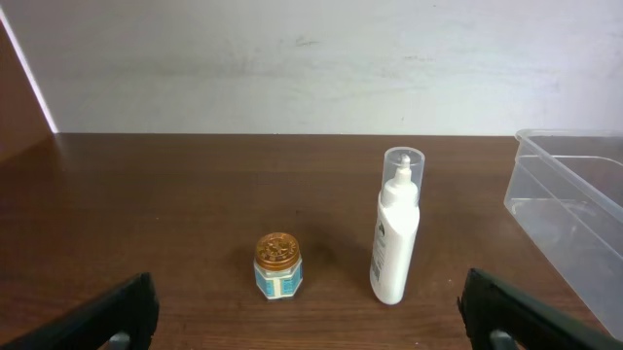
x, y, z in centimetres of the gold lid relative to the camera (x right, y down, z forward)?
(-3.0, 6.8, 27.3)
